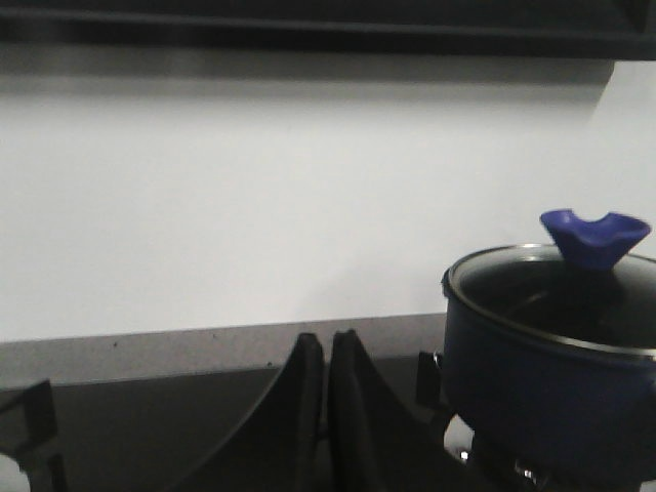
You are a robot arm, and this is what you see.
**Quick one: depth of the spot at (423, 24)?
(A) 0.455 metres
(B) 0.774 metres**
(A)

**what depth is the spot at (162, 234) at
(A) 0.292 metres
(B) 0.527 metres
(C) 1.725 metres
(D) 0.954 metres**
(B)

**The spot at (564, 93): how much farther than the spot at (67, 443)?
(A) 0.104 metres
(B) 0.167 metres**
(B)

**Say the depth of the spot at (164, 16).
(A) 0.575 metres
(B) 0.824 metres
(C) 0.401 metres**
(C)

